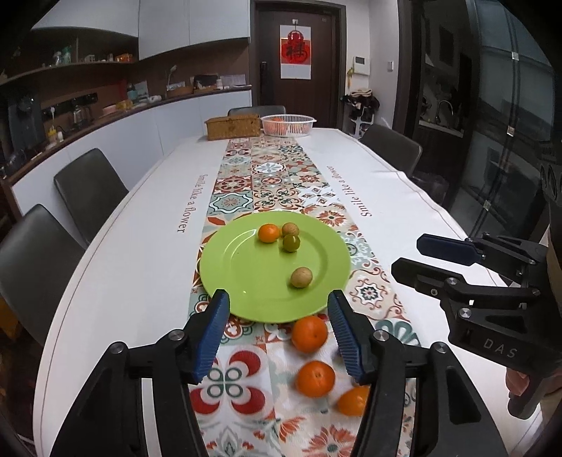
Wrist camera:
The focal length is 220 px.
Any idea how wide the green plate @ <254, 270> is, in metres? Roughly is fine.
0.21m

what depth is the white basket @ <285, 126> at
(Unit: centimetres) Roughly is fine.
86cm

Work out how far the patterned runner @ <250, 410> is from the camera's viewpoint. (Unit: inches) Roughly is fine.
7in

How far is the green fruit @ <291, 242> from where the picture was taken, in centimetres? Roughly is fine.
33cm

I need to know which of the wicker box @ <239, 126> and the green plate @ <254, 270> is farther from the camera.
the wicker box

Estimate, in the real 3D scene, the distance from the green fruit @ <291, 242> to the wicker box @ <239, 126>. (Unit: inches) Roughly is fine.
31in

